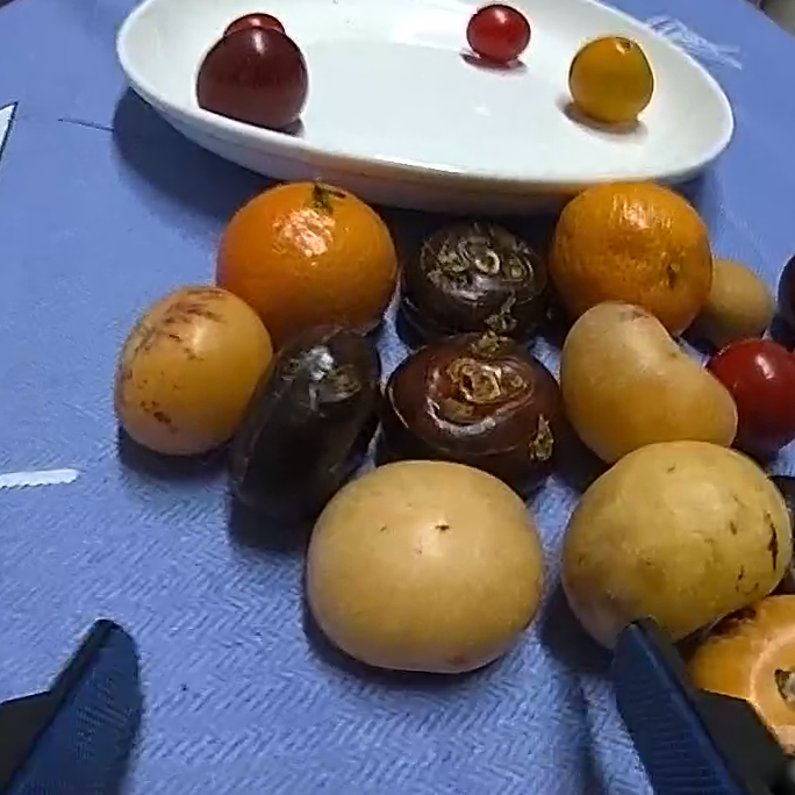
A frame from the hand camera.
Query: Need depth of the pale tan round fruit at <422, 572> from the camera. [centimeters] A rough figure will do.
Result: 12
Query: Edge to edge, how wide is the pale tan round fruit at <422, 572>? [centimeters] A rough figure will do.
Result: 4
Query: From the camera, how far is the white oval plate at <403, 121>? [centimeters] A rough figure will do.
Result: 26
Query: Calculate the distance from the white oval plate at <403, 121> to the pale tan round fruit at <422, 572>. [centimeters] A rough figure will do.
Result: 20
